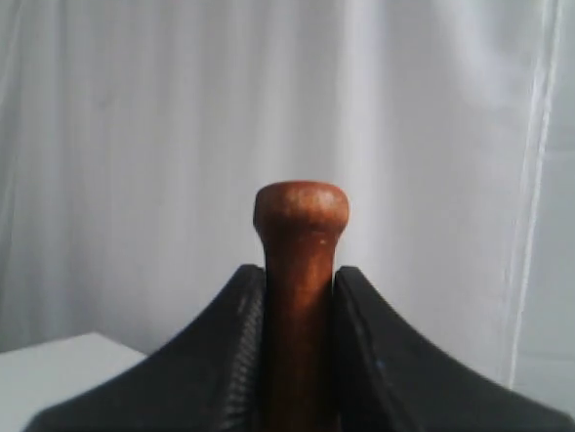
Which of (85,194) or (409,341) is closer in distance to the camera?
(409,341)

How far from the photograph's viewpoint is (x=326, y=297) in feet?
0.323

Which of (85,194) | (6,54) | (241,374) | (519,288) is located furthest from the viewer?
(6,54)

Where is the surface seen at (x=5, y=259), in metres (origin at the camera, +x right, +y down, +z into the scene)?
(-0.860, 0.131, 1.498)

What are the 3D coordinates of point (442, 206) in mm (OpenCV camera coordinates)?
(201, -12, 624)

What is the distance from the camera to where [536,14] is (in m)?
0.552

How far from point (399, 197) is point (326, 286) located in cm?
56.5

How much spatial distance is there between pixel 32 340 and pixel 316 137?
42.83 inches

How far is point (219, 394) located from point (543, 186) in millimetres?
590

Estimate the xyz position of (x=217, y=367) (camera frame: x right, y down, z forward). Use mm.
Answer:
(-10, 22, 71)

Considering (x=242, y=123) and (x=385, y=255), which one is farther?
(x=242, y=123)

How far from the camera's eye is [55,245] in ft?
4.133

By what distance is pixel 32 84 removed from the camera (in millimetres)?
1305

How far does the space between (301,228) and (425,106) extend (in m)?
0.563

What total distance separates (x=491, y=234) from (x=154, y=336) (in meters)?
0.678

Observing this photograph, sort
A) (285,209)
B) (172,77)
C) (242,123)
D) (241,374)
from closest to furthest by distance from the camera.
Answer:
(241,374), (285,209), (242,123), (172,77)

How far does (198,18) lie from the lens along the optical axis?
85.5 centimetres

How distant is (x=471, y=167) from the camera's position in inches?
23.65

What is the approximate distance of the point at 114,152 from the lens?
1053 millimetres

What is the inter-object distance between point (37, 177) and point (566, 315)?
4.154ft

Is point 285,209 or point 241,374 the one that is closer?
point 241,374

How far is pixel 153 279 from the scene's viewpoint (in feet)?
3.203

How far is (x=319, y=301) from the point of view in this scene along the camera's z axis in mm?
97
